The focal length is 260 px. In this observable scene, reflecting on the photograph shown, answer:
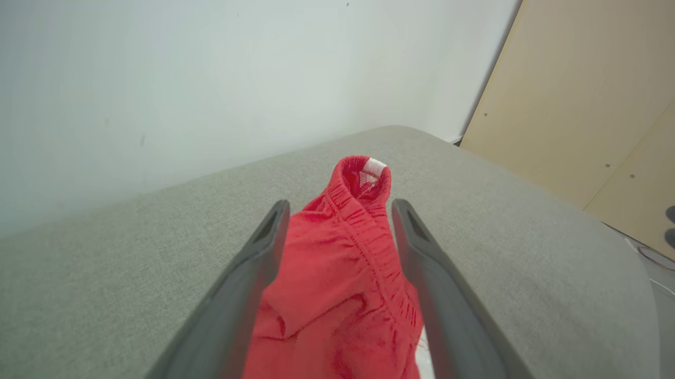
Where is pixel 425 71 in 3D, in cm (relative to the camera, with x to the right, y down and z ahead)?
(25.1, -37.6, 73.0)

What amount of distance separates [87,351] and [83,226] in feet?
0.401

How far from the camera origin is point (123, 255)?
190 mm

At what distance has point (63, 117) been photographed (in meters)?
0.286

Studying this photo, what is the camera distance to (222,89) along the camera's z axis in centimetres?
40.1

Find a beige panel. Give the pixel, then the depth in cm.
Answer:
(579, 105), 80.4 cm

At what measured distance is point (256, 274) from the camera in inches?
2.94

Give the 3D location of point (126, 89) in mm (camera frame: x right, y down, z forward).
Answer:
(-275, -145, 317)

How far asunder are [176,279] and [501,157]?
1.193 m

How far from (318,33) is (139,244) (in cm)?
45.1

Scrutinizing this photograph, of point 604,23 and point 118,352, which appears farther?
point 604,23

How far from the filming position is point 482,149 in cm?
108.6

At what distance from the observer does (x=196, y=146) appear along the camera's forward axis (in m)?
0.418

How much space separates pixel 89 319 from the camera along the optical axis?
0.149 m

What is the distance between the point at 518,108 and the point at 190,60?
1.081 meters

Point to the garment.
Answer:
(338, 252)

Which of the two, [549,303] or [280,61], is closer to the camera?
[549,303]

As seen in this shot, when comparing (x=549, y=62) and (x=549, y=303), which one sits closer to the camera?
(x=549, y=303)

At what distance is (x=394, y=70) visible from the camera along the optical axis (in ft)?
2.138
